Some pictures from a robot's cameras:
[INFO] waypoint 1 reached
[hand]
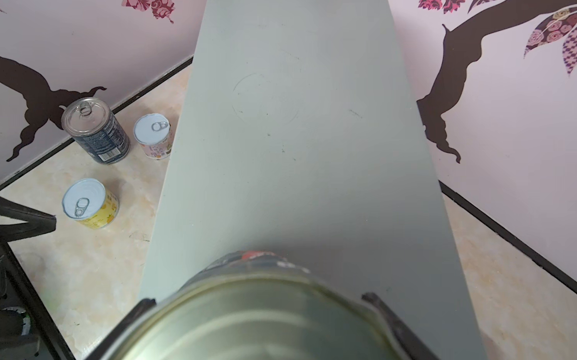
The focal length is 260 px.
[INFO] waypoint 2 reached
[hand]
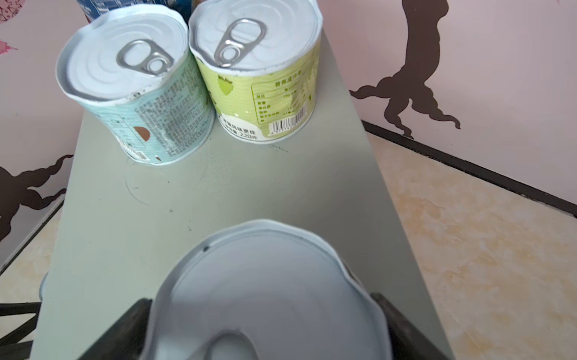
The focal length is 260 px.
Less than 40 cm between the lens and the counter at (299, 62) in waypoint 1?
yes
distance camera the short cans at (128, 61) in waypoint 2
12.9 cm
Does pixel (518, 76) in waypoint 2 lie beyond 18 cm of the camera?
yes
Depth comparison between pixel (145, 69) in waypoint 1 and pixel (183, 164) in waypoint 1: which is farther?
pixel (145, 69) in waypoint 1
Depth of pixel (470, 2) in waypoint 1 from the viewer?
43.2 cm
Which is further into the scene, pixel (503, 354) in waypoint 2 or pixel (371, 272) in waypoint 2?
pixel (503, 354) in waypoint 2
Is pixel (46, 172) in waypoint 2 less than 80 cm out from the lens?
yes
